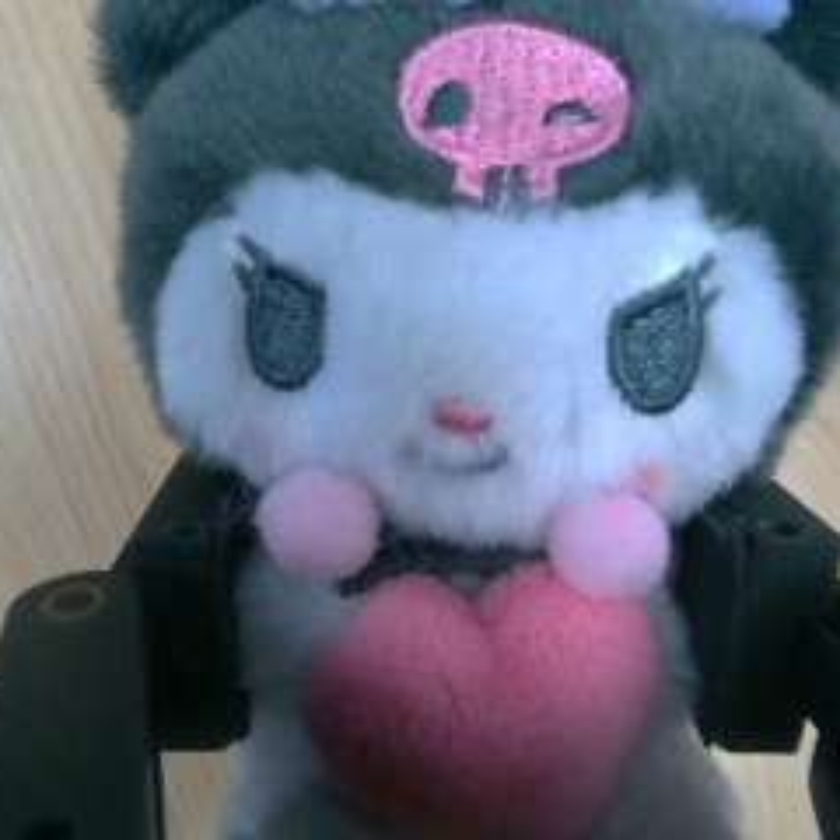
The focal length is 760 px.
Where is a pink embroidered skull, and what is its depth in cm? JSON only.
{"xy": [512, 96], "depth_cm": 6.4}
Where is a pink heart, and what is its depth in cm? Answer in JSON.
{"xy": [481, 698], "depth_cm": 6.7}
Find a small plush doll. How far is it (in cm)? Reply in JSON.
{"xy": [498, 211], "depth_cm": 6.5}
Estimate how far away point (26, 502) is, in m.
0.225
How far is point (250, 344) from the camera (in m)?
0.071
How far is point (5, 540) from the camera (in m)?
0.226
